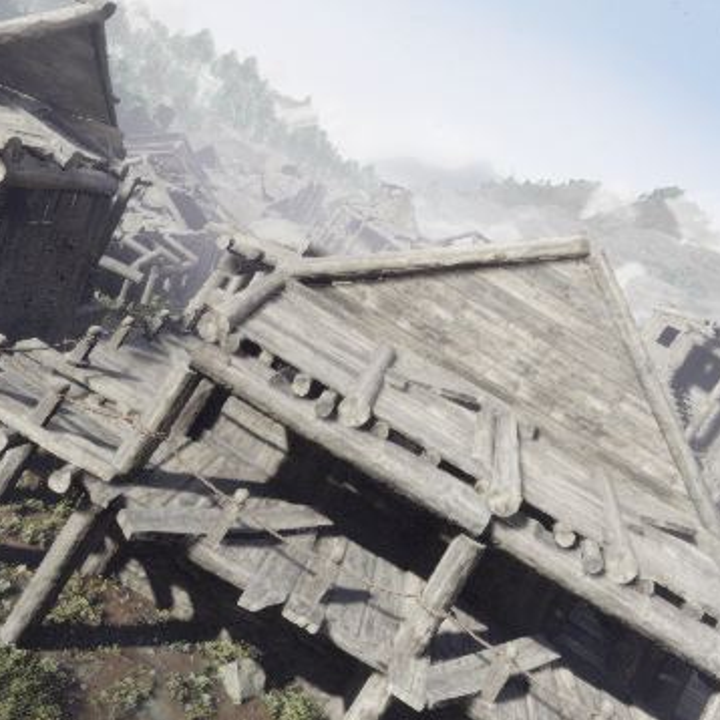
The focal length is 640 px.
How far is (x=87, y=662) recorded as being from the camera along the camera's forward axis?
9877mm

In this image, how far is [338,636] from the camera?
28.8 ft

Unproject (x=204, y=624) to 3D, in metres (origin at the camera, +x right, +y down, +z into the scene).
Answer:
(-2.65, 4.50, 11.47)

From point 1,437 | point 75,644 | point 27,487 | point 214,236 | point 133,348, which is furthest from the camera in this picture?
point 214,236

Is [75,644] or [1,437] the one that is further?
[75,644]

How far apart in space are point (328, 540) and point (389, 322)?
145 inches

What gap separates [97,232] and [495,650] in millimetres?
12383

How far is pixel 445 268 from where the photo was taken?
34.9ft

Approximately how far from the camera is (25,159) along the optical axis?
11442 millimetres

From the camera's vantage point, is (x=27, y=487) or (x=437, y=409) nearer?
(x=437, y=409)

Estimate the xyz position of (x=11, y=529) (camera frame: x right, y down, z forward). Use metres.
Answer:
(-5.89, 2.84, 11.33)

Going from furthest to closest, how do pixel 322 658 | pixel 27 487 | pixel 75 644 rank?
1. pixel 27 487
2. pixel 322 658
3. pixel 75 644

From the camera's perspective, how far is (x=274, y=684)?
11.2 meters

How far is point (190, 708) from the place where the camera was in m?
10.1

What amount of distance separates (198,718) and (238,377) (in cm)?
530

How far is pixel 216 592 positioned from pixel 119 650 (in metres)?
1.71

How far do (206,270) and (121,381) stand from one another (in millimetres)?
36203

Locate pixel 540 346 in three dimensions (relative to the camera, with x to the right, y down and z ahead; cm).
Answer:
(303, -25, 1066)

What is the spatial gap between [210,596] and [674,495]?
802cm

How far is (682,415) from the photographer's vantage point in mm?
29551

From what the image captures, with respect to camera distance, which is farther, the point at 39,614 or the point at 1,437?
the point at 39,614

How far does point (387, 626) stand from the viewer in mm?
9218

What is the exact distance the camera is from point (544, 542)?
8811 mm
